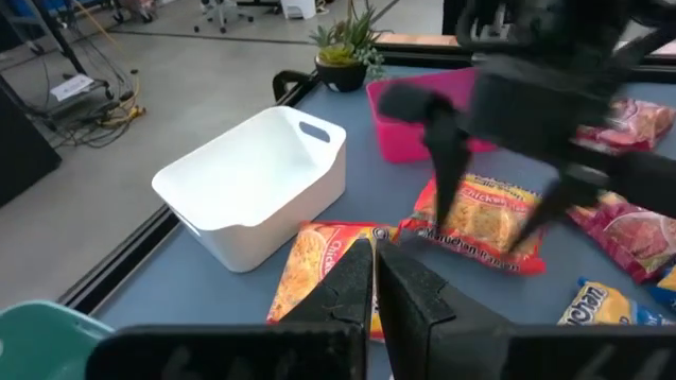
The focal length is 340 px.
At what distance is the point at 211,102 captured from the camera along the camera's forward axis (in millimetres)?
2557

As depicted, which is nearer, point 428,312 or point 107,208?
point 428,312

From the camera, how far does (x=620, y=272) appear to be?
0.31 meters

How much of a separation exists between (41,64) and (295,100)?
3934 mm

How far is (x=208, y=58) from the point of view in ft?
10.60

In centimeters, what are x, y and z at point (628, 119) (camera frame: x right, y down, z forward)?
(35.9, -8.7, 41.7)

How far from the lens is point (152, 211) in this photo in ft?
5.65

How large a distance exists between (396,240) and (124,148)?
7.834 ft

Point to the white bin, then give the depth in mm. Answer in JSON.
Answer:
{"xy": [254, 185], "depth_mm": 462}

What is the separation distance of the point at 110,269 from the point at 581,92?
17.19 inches

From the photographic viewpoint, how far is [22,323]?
0.894 feet

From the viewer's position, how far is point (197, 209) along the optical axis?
41.7cm

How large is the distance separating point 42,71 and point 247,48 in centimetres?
183.4

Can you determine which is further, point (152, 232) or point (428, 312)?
point (152, 232)

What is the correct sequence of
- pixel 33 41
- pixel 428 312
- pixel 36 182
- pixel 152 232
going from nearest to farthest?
1. pixel 428 312
2. pixel 152 232
3. pixel 36 182
4. pixel 33 41

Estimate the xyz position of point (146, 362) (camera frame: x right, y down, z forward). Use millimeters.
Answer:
(-20, 18, 36)

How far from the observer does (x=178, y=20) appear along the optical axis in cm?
432.5

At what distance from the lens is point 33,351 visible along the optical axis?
11.20 inches
